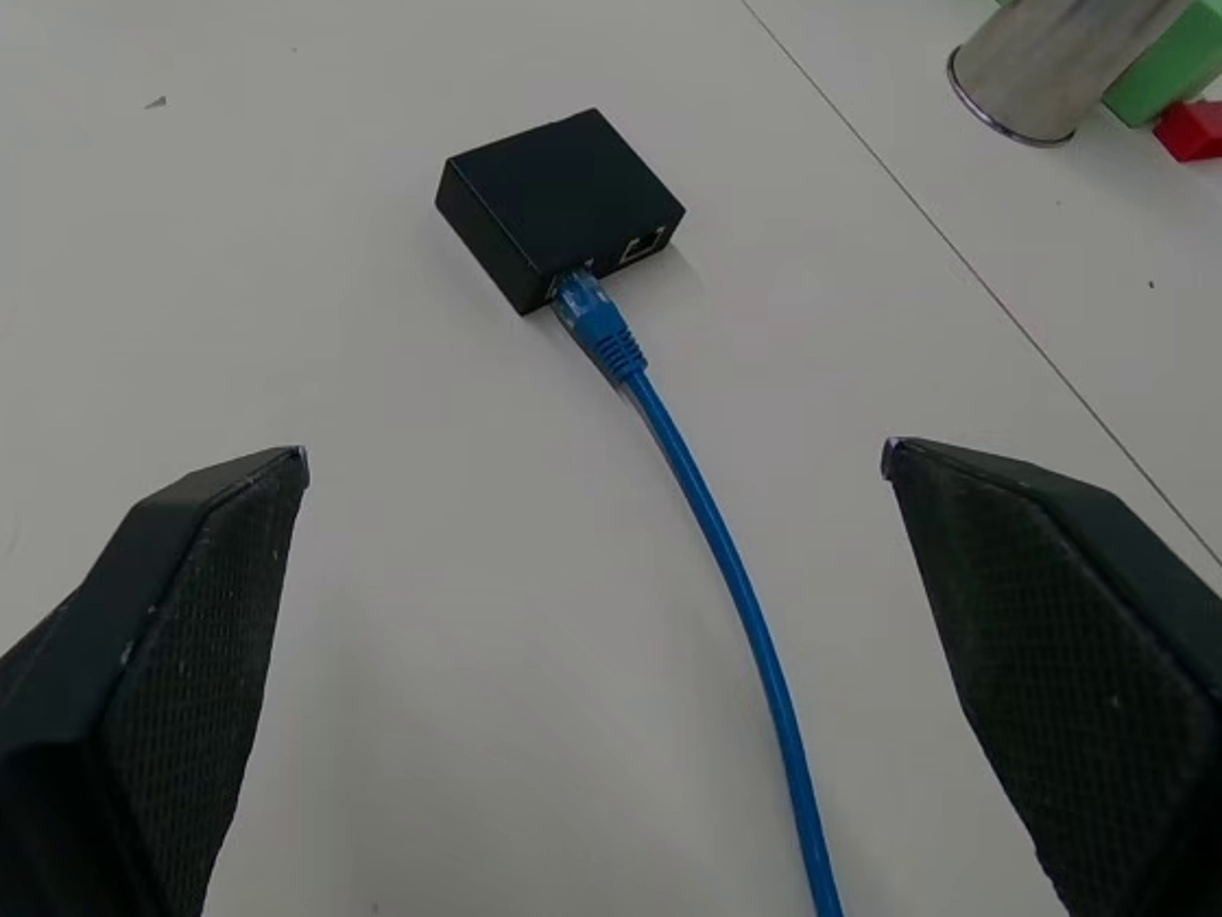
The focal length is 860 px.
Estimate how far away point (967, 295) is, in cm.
29.3
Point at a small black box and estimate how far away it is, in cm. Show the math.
Position in the image: (550, 201)
Endpoints: (468, 245), (641, 163)
Size in the image = sqrt((641 - 468)**2 + (245 - 163)**2) = 191 px
Actual size ~ 5.3 cm
Distance from the camera = focal length * actual size / size in the image = 860 * 5.3 / 191 = 23.9 cm
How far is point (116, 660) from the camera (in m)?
0.061
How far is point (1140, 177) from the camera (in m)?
0.360
